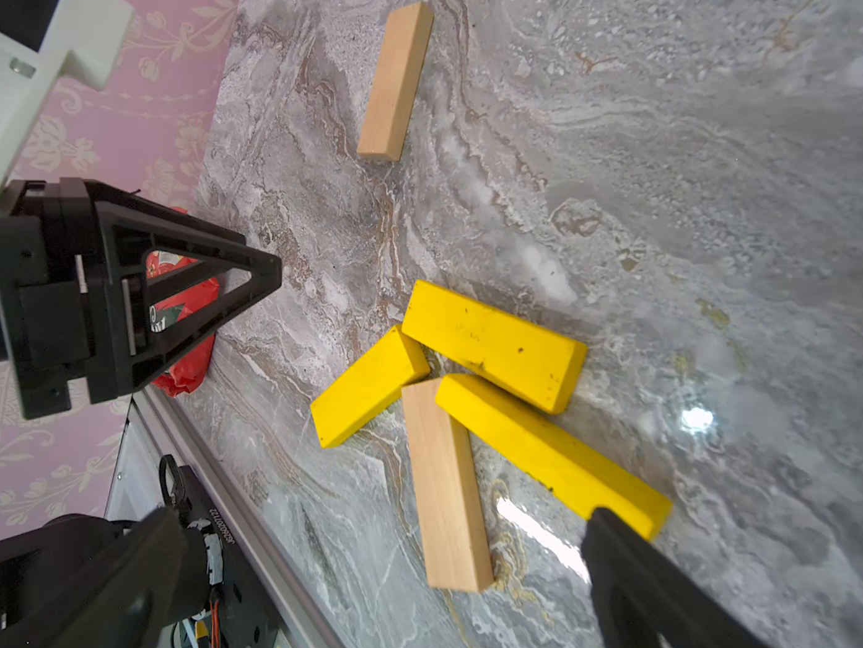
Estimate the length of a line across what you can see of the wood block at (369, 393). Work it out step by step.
True size ≈ 3.3 cm
Endpoints: (347, 369), (383, 409)
Size in pixels = √((383 − 347)² + (409 − 369)²) = 54 px
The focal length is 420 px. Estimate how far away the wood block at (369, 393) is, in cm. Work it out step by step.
Distance from the camera = focal length × true size / size in pixels = 420 × 3.3 / 54 = 25.7 cm
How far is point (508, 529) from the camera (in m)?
0.193
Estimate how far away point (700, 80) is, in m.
0.162
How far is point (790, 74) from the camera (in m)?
0.144
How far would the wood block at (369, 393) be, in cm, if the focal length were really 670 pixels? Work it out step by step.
Distance from the camera = focal length × true size / size in pixels = 670 × 3.3 / 54 = 40.9 cm
